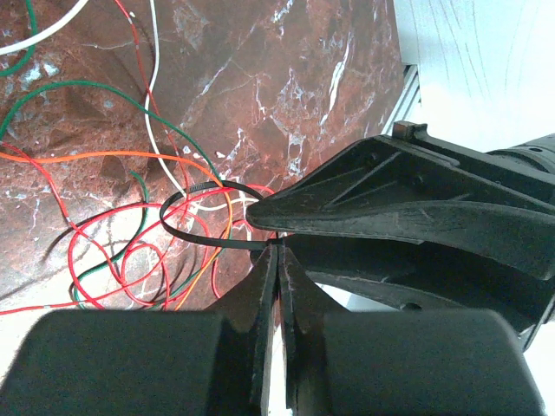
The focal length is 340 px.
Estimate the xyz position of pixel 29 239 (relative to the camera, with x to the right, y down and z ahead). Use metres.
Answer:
(-0.121, 0.015, 0.163)

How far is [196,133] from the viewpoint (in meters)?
0.235

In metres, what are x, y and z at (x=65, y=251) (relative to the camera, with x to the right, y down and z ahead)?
(-0.112, 0.022, 0.177)

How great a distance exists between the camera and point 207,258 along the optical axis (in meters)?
0.262

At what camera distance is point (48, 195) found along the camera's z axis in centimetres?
16.7

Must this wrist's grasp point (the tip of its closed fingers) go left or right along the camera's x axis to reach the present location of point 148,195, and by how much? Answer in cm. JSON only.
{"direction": "left", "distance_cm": 7.5}

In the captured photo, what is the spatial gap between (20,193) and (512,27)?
628mm

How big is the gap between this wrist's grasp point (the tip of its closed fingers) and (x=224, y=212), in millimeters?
125

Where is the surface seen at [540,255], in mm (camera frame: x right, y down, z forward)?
(90, 16, 116)

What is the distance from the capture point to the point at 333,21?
0.358 m

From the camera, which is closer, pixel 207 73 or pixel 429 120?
pixel 207 73

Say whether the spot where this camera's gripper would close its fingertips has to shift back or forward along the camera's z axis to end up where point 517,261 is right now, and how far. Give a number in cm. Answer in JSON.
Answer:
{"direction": "back", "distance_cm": 2.9}

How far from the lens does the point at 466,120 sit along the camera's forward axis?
2.098 ft

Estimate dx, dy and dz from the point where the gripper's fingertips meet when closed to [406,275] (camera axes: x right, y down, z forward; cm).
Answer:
(6.3, 1.2, 0.2)

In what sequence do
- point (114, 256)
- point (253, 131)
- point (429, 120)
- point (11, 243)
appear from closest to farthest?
point (11, 243) → point (114, 256) → point (253, 131) → point (429, 120)

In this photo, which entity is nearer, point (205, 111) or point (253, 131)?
point (205, 111)

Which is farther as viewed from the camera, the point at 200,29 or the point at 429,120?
the point at 429,120

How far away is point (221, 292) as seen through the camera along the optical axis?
28.2 centimetres

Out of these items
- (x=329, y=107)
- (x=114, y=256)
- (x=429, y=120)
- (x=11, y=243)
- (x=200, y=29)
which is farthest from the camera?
(x=429, y=120)

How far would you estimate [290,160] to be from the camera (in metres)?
0.332

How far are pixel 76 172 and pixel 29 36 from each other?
64mm

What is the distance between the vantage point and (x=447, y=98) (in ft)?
2.052

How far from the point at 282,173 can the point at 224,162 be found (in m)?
0.077

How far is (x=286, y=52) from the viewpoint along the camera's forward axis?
0.303 meters

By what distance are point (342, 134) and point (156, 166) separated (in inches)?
10.25

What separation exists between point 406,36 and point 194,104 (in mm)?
497

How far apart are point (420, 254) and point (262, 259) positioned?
81 millimetres
